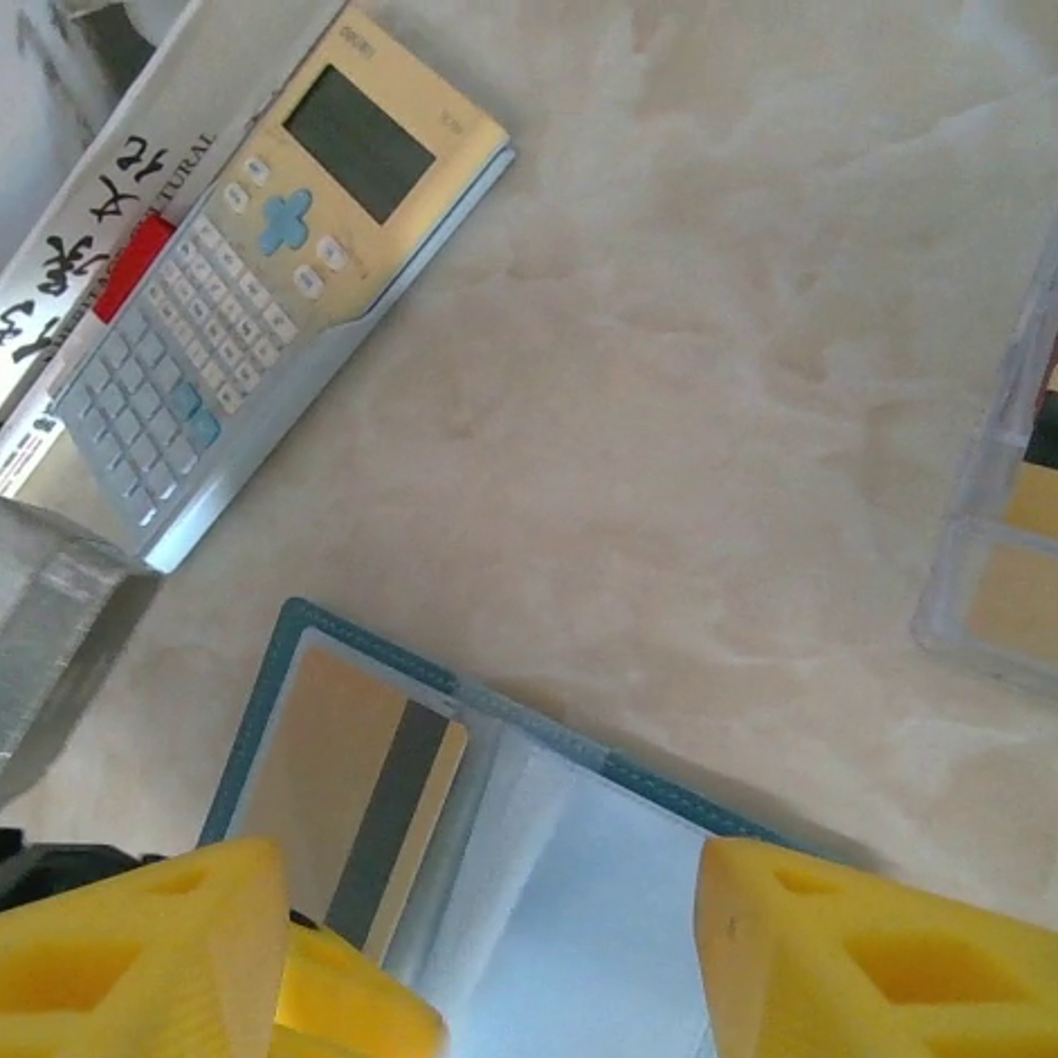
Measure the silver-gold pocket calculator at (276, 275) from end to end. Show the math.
Physical size: about 15.4 cm
Endpoints: (106, 491), (435, 75)
Size in pixels = sqrt((435 - 106)^2 + (491 - 75)^2) = 530 px
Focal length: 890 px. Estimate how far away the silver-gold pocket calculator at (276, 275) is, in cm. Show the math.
Distance from the camera = focal length * physical size / size in pixels = 890 * 15.4 / 530 = 25.9 cm
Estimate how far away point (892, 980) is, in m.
0.07
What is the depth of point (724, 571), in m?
0.19
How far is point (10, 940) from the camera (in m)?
0.07
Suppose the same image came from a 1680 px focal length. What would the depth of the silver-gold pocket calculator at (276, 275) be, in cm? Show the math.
Distance from the camera = focal length * physical size / size in pixels = 1680 * 15.4 / 530 = 48.8 cm
